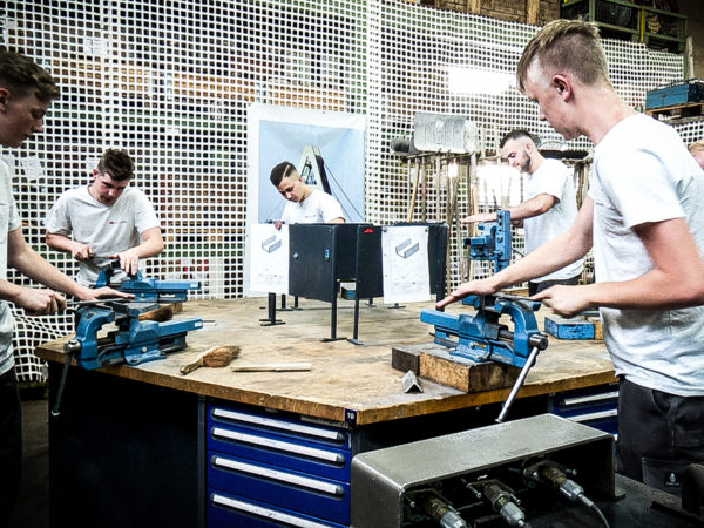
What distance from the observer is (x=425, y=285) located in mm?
2859

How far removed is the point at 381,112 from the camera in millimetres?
5607

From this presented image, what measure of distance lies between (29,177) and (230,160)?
1.55 meters

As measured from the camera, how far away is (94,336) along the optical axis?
83.4 inches

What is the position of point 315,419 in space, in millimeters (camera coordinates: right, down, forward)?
(-120, 507, 1838)

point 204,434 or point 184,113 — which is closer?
point 204,434

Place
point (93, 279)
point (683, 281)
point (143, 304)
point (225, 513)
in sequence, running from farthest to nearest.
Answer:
1. point (93, 279)
2. point (143, 304)
3. point (225, 513)
4. point (683, 281)

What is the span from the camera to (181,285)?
260 centimetres

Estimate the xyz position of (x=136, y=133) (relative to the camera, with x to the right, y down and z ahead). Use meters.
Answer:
(-1.78, -1.08, 4.71)

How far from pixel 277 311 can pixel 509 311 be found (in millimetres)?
2249

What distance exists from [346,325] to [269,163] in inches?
93.1

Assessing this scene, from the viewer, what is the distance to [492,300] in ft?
6.01

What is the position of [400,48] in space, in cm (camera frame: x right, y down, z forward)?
(49, -218, 567)

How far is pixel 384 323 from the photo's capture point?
3375mm

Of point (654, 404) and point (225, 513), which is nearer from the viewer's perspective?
point (654, 404)

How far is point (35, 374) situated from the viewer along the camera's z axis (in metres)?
4.53

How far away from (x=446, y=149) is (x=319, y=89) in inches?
51.9

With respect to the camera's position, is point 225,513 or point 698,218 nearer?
point 698,218

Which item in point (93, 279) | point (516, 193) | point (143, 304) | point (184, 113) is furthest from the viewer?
point (516, 193)

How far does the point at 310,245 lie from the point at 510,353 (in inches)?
54.6

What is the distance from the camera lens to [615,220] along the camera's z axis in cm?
134

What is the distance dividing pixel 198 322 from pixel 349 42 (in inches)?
147

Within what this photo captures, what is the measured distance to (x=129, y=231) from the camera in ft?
11.8
